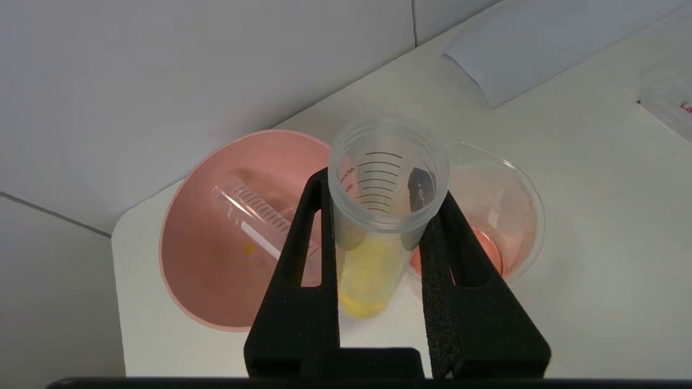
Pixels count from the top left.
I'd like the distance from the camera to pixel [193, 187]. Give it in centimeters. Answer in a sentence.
Relative to the camera, pixel [193, 187] sits at a depth of 27.9 cm.
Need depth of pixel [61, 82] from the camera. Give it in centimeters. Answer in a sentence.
The camera is separated from pixel [61, 82] by 24.8 cm.
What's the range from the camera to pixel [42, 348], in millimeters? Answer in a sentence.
The camera sees pixel [42, 348] at a depth of 510 mm.
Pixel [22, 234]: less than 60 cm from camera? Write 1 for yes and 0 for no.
1
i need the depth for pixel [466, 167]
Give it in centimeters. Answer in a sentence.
Pixel [466, 167] sits 20.2 cm from the camera.
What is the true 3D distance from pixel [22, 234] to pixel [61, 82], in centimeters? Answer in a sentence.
As the crow flies, pixel [22, 234] to pixel [61, 82] is 18.1 cm.
